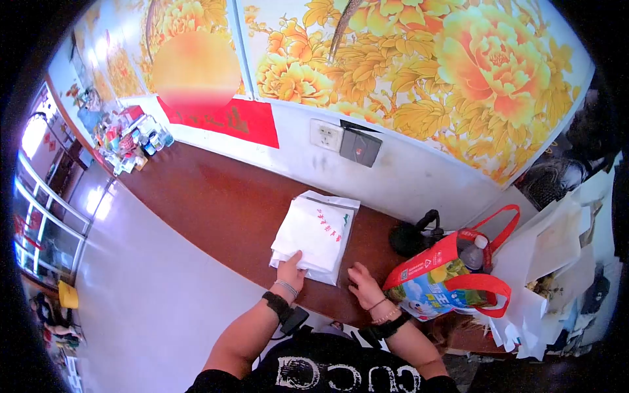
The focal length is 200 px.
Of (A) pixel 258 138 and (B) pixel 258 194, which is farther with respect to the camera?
(B) pixel 258 194

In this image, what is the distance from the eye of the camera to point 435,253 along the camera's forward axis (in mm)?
350

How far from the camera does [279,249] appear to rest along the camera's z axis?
51.8cm

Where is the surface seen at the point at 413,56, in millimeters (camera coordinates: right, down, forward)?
(135, -226, 207)

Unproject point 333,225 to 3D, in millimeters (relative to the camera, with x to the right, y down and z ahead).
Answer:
(36, 41, 560)

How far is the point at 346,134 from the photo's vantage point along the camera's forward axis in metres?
0.427

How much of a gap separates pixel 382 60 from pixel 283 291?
0.483 metres

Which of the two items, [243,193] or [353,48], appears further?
[243,193]

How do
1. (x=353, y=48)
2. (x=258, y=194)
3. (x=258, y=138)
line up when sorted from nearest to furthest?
(x=353, y=48), (x=258, y=138), (x=258, y=194)

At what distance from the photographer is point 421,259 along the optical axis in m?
0.394

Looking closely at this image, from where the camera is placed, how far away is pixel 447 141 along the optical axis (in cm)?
31.2

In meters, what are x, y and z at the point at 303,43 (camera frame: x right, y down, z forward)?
(-0.029, -0.281, 0.252)

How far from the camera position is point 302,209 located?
58.5cm

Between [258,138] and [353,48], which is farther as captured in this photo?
[258,138]

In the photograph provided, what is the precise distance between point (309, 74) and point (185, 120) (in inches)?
24.25

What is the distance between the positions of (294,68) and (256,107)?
182mm

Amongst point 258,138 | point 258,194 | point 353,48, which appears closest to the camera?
point 353,48

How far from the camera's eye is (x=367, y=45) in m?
0.222

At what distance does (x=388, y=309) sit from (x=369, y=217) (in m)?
0.330

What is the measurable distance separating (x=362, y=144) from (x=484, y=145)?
0.871 ft

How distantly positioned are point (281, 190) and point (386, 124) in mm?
493

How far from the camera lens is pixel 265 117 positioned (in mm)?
475

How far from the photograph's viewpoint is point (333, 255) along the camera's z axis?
52.6 centimetres
